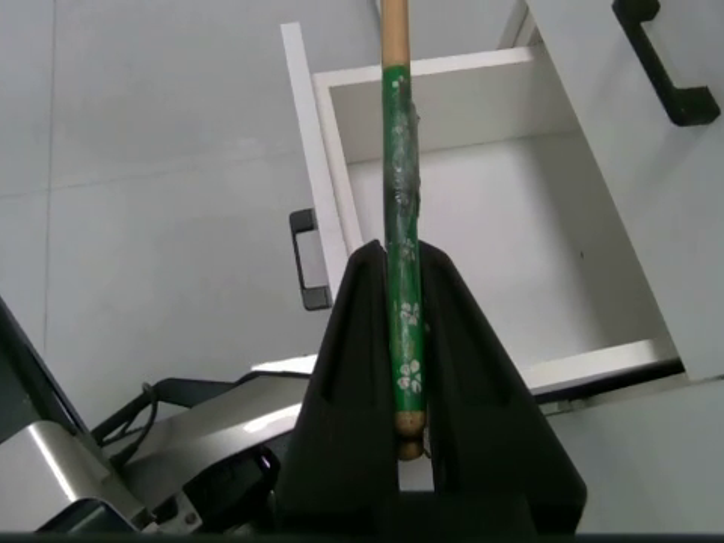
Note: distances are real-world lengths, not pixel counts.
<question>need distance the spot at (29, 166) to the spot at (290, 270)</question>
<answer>~62.3 cm</answer>
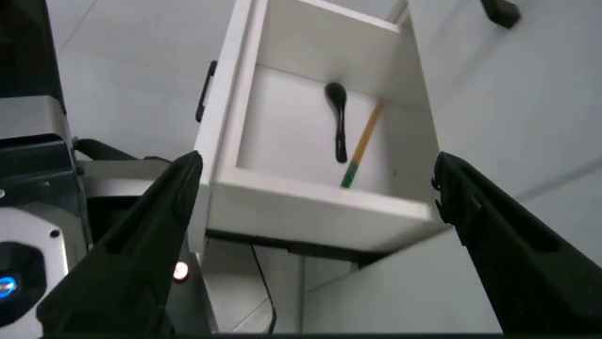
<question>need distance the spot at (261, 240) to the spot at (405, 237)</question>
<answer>~17.3 cm</answer>
